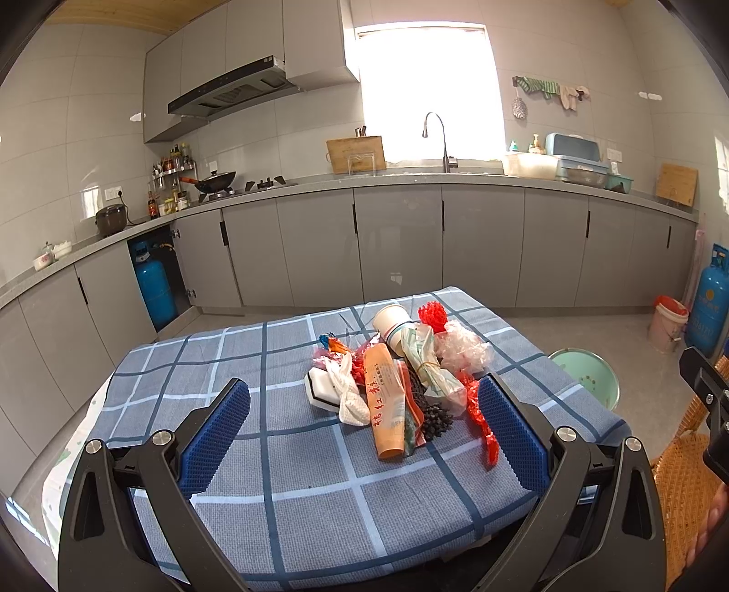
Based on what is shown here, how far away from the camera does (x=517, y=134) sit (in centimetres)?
143.1

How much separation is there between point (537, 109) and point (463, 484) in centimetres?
212.9

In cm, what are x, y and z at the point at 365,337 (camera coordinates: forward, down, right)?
(55.3, 7.5, 0.9)

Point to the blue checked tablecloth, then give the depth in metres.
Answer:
(292, 483), 0.278 metres

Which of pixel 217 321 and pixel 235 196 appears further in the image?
pixel 217 321

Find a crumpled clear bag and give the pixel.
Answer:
[463,349]

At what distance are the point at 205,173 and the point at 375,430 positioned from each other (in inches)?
96.52

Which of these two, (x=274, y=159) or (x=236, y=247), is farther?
(x=274, y=159)

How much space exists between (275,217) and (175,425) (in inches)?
50.67

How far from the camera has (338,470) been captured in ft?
0.967

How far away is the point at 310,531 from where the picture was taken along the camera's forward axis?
0.219 meters

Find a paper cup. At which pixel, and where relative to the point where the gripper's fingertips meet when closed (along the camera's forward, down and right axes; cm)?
(392, 321), offset (37.5, 0.6, 5.7)

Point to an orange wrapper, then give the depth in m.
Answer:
[385, 410], 0.339 m

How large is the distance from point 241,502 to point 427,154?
1.919m

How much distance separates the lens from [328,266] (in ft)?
4.977

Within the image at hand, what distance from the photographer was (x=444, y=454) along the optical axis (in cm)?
29.9

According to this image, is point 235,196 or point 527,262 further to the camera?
point 235,196

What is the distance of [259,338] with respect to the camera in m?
0.587

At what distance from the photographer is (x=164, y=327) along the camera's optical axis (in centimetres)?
157.1

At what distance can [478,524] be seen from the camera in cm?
20.4

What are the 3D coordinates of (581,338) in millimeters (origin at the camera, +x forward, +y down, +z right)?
(1160, 213, 1179)
